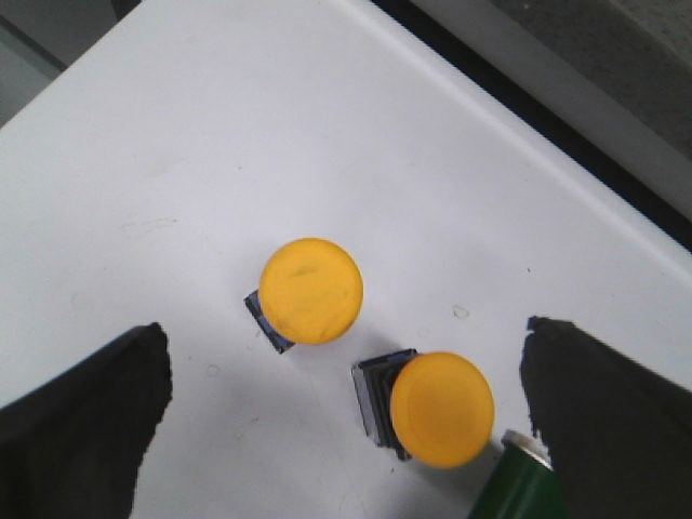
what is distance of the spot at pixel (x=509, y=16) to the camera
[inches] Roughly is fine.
10 in
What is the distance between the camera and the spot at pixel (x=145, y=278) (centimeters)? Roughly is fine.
25 cm
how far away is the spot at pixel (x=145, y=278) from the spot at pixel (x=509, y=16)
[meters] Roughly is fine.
0.21 m
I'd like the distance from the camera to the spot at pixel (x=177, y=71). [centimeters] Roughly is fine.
28 cm
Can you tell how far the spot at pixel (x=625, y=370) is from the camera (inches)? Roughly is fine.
3 in
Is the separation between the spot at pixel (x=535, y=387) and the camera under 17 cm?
yes
